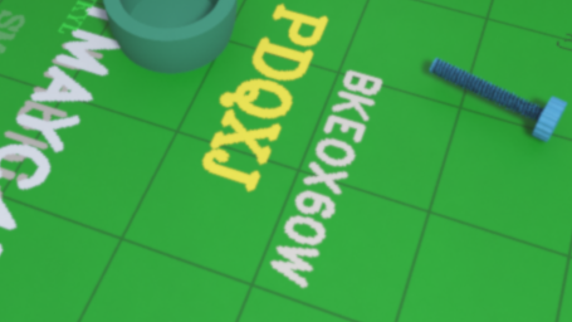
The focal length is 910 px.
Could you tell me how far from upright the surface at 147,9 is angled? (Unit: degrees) 90 degrees
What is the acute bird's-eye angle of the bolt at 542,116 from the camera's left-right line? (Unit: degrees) 32 degrees
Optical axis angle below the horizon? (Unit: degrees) 57 degrees
